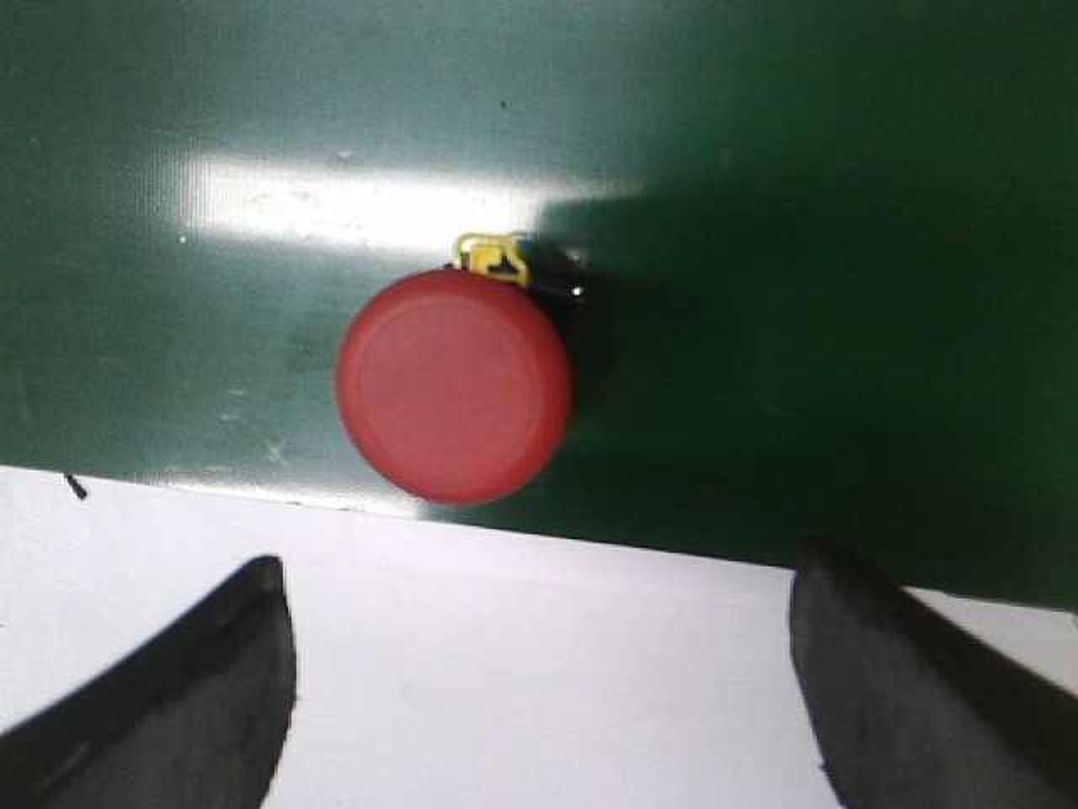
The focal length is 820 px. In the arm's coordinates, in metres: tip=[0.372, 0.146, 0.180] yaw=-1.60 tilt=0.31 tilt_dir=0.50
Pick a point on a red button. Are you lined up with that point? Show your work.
Red button: pixel (455, 386)
Going straight down, the gripper lands at: (600, 483)
Error right in the image ≈ -0.017 m
Error up in the image ≈ 0.031 m
Image right, in the arm's axes = (cos(yaw), sin(yaw)) = (cos(-1.60), sin(-1.60)) = (-0.029, -1.000)
Image up, in the arm's axes = (-sin(yaw), cos(yaw)) = (1.000, -0.029)
Move = error right × image right + error up × image up = -0.017 × (-0.029, -1.000) + 0.031 × (1.000, -0.029) = (0.031, 0.016) m
New position = tip + move = (0.372, 0.146) + (0.031, 0.016) = (0.403, 0.162) m
Length of the move = √(0.031² + 0.016²) = 0.035 m
Lined up (within 0.02 m)? 0.035 ≥ 0.02, so no
